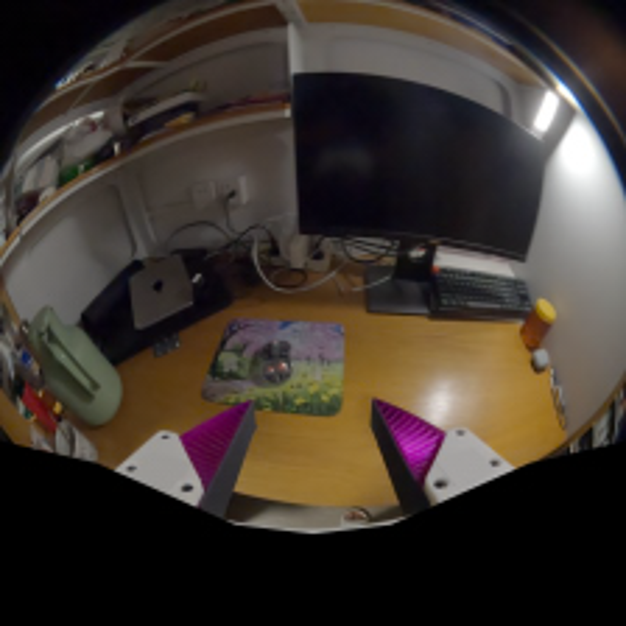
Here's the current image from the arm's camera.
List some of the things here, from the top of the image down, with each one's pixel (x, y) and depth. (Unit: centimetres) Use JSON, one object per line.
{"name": "black computer monitor", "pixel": [409, 163], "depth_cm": 34.9}
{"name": "white power outlet", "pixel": [233, 185], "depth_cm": 62.1}
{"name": "white power outlet", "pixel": [202, 191], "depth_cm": 62.7}
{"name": "small white object", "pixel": [297, 250], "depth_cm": 60.8}
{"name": "small white object", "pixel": [319, 264], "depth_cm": 67.7}
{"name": "black keyboard", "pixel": [456, 292], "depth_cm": 52.4}
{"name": "colorful floral mouse pad", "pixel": [286, 367], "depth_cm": 43.5}
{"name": "black computer mouse", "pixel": [272, 367], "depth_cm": 43.5}
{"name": "small white object", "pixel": [465, 462], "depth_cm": 7.0}
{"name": "small white object", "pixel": [163, 465], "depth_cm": 7.2}

